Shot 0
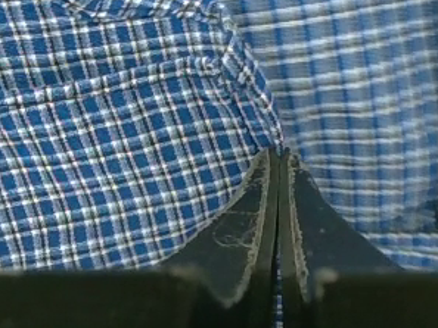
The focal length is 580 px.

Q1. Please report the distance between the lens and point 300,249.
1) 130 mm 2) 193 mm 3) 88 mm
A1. 3

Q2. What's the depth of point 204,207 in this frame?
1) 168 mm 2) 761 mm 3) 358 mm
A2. 1

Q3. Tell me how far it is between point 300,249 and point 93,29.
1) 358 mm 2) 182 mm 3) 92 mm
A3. 3

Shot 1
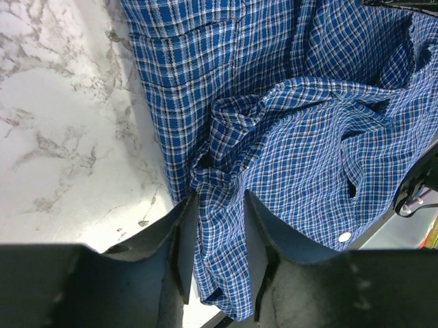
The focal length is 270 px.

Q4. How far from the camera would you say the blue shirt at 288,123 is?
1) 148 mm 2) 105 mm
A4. 1

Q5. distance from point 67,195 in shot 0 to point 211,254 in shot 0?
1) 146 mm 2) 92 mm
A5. 2

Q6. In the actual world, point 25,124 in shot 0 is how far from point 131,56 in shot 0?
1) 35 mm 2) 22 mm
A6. 1

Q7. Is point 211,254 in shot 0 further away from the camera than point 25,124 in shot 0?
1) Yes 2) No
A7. 2

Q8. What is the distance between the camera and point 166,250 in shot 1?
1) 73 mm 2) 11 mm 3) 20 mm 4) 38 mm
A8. 1

